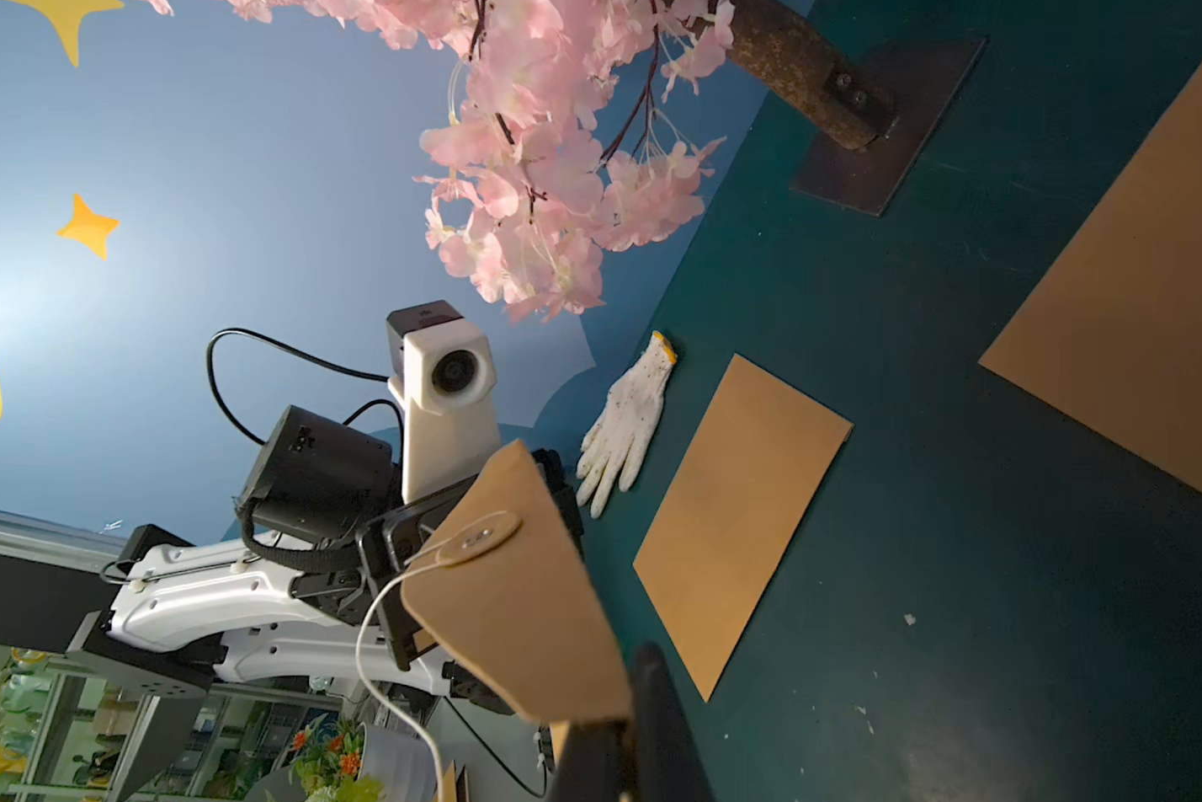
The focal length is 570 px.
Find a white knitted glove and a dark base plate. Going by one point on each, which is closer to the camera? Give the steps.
White knitted glove: pixel (622, 432), depth ≈ 71.2 cm
Dark base plate: pixel (841, 176), depth ≈ 53.2 cm
Compare the depths: 53.2 < 71.2
Closer: dark base plate
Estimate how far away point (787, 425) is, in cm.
47.9
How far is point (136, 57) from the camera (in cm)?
57.2
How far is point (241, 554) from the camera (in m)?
0.43
